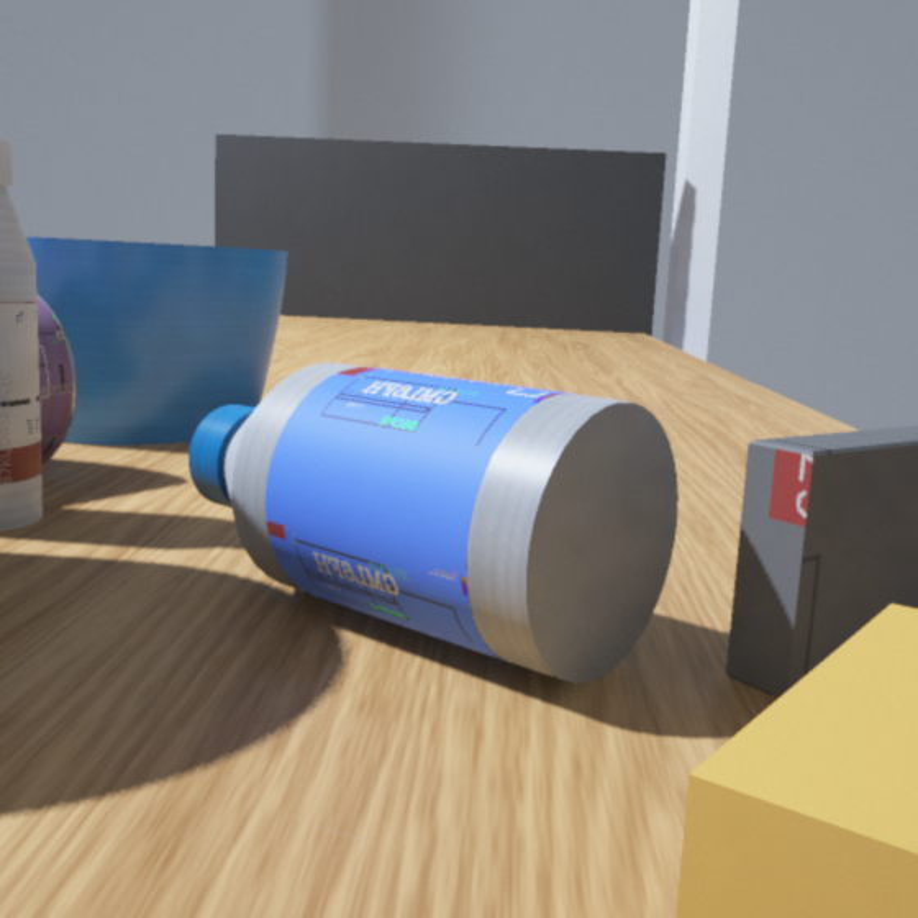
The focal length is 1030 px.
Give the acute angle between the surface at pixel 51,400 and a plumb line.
8°
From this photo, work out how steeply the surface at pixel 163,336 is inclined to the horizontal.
80°
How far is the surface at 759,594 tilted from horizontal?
90°
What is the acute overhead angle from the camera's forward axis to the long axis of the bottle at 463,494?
51°
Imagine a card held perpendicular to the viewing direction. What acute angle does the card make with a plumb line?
10°
